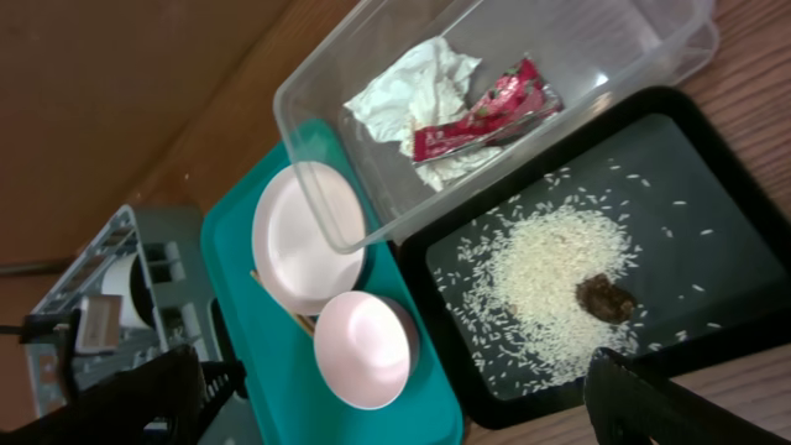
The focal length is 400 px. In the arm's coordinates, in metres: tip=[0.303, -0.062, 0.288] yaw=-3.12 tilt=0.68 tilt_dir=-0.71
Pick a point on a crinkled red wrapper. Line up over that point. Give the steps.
Crinkled red wrapper: pixel (517, 104)
Spot straight below the gripper: (569, 264)
Error right in the image ≈ -0.040 m
Error up in the image ≈ 0.140 m
Image right, in the arm's axes = (cos(yaw), sin(yaw)) = (cos(-3.12), sin(-3.12)) = (-1.000, -0.022)
Image up, in the arm's axes = (-sin(yaw), cos(yaw)) = (0.022, -1.000)
Move = error right × image right + error up × image up = -0.040 × (-1.000, -0.022) + 0.140 × (0.022, -1.000) = (0.043, -0.139) m
Goal = tip + move = (0.303, -0.062) + (0.043, -0.139) = (0.346, -0.201) m
Length of the move = √(0.043² + (-0.139)²) = 0.145 m
Lined up before the move (within 0.02 m)? 0.145 ≥ 0.02, so no
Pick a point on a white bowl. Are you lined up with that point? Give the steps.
White bowl: pixel (366, 341)
Spot straight below the gripper: (569, 264)
Error right in the image ≈ -0.214 m
Error up in the image ≈ -0.099 m
Image right, in the arm's axes = (cos(yaw), sin(yaw)) = (cos(-3.12), sin(-3.12)) = (-1.000, -0.022)
Image up, in the arm's axes = (-sin(yaw), cos(yaw)) = (0.022, -1.000)
Move = error right × image right + error up × image up = -0.214 × (-1.000, -0.022) + (-0.099) × (0.022, -1.000) = (0.212, 0.104) m
Goal = tip + move = (0.303, -0.062) + (0.212, 0.104) = (0.515, 0.042) m
Length of the move = √(0.212² + 0.104²) = 0.236 m
Lined up (within 0.02 m)? 0.236 ≥ 0.02, so no
